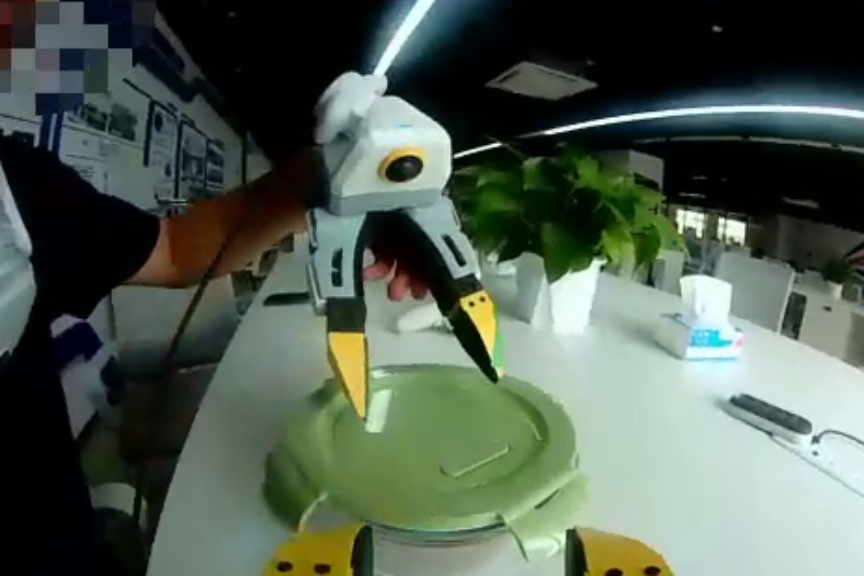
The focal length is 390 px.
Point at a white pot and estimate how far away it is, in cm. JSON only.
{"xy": [555, 306], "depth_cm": 66.6}
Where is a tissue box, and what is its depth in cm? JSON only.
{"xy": [688, 342], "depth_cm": 56.0}
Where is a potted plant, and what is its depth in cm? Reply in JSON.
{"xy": [559, 213], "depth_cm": 56.1}
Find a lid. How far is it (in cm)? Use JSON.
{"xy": [457, 453], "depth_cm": 20.6}
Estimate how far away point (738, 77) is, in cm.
249.3
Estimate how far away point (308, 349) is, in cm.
52.0
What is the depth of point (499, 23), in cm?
269.3
